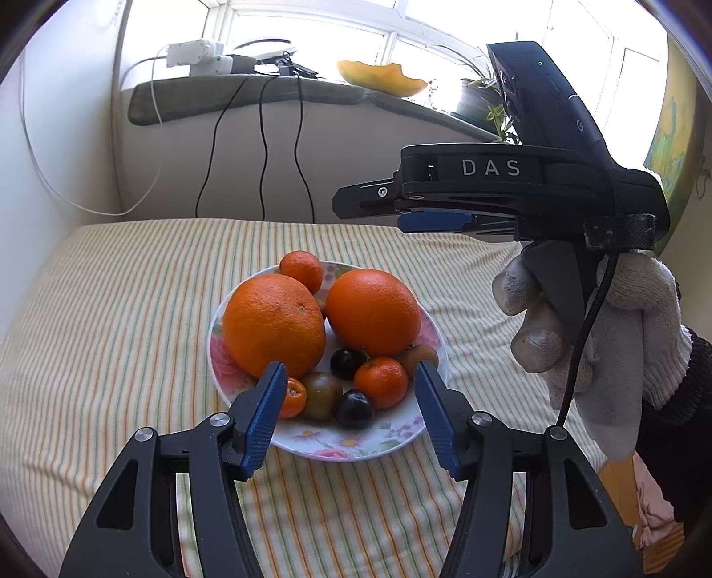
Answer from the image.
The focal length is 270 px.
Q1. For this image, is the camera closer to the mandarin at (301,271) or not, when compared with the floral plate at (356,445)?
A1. No

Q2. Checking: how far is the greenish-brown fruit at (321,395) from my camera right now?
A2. Estimated at 6.3 in.

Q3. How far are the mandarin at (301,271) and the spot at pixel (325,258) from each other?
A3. That's roughly 4.0 in.

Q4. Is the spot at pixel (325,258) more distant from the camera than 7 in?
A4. Yes

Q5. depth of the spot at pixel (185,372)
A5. The depth is 6.9 in.

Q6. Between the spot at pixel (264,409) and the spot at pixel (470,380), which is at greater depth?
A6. The spot at pixel (470,380) is further away.

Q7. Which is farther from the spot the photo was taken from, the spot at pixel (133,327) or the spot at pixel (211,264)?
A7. I think the spot at pixel (211,264).

